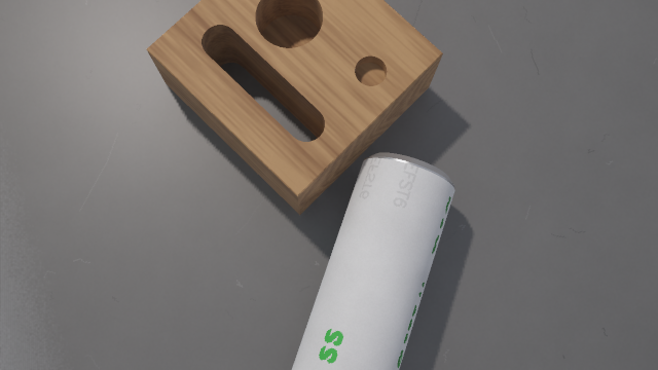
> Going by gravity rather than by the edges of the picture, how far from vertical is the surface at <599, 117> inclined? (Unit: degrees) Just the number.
90
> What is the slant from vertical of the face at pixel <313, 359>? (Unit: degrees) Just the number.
47
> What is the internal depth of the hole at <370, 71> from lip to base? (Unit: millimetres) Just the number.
9
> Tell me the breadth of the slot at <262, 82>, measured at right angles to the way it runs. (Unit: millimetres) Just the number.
20
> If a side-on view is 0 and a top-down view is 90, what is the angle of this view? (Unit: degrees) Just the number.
77
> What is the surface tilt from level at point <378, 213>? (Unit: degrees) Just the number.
22
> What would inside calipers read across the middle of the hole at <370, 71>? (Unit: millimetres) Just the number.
17
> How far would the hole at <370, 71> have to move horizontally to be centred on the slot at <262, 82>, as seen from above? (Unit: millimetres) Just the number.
58
